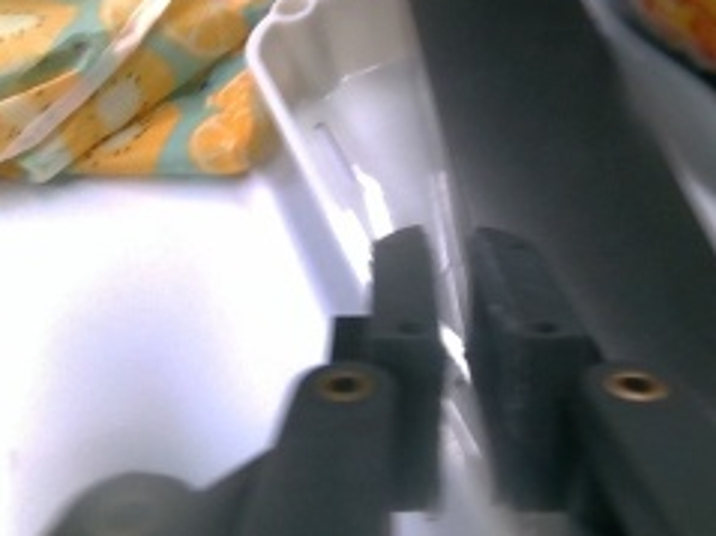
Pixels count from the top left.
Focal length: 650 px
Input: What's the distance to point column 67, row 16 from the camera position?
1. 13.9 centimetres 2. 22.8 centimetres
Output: 2.
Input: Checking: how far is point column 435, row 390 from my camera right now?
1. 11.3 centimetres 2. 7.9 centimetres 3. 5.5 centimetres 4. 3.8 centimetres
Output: 2.
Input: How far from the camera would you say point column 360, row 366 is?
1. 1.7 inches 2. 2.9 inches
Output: 2.
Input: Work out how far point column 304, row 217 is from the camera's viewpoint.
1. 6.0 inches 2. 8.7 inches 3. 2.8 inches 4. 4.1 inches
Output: 2.
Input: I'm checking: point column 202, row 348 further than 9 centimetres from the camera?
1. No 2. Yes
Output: 2.
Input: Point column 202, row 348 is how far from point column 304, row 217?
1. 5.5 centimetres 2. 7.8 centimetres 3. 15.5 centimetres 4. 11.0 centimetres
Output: 1.
